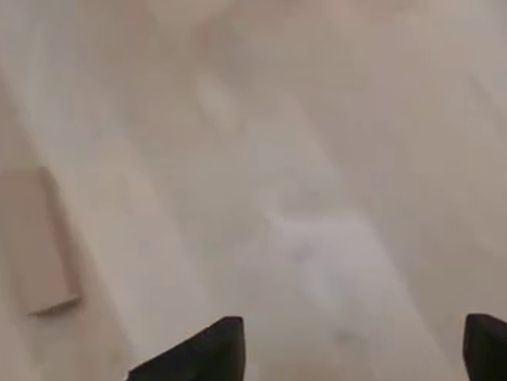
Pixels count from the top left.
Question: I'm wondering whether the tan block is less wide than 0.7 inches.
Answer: No.

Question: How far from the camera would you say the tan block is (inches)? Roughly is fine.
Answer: 10

